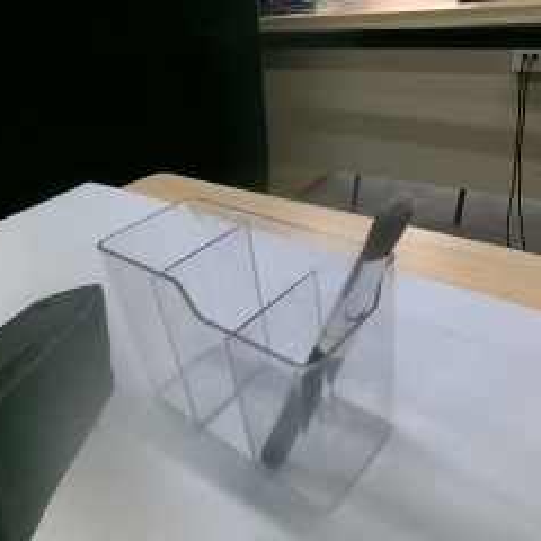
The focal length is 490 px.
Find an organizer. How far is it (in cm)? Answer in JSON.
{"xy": [228, 276], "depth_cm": 24.3}
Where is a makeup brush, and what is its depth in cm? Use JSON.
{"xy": [361, 287], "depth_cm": 18.0}
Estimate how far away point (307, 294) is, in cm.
22.5
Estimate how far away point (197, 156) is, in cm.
145.9
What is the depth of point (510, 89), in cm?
127.6
